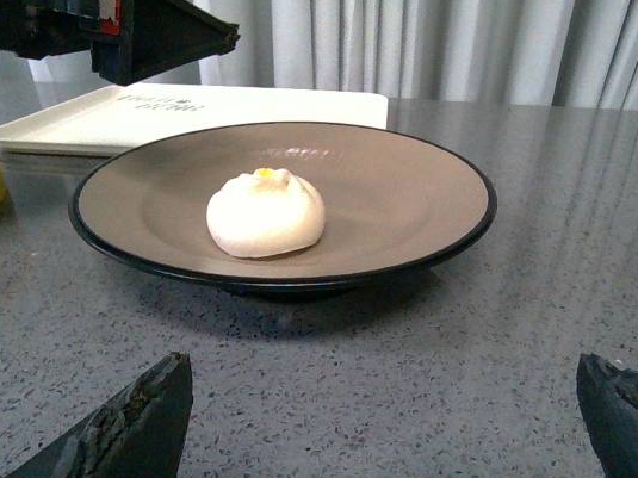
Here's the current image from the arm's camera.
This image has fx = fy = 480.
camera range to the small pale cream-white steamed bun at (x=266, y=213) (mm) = 220
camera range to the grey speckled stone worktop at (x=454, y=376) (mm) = 196
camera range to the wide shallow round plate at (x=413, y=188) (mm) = 292
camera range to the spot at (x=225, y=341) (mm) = 216
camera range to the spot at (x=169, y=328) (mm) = 225
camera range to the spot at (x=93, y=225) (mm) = 211
